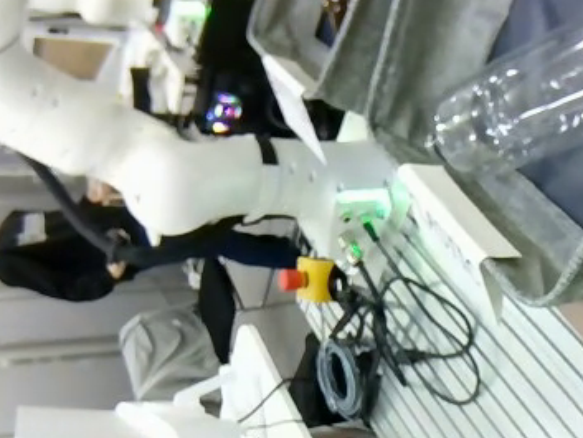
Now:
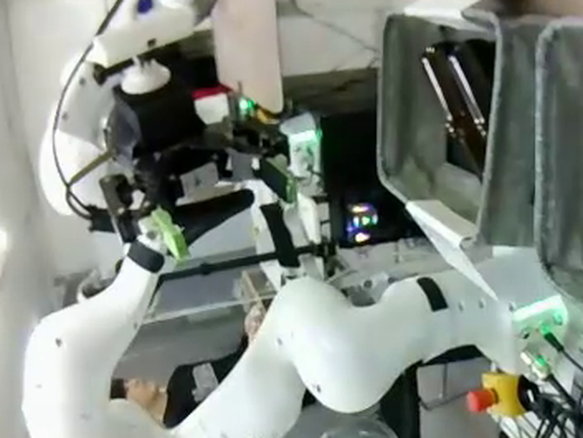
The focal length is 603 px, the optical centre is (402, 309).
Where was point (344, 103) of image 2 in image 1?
out of view
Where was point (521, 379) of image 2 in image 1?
[333, 268]
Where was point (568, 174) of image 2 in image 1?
[414, 48]
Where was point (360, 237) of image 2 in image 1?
[218, 126]
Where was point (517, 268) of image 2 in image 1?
[353, 155]
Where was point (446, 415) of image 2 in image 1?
[260, 321]
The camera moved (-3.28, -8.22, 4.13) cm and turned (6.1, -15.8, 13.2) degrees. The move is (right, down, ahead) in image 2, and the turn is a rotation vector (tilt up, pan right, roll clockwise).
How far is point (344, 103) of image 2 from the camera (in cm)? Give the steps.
Same point in image 1: out of view, so can't triangulate
Estimated depth ≈ 181.3 cm
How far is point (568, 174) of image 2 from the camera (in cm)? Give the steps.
Same point in image 1: (414, 48)
Lens distortion: too large to triangulate
Estimated depth ≈ 47.7 cm
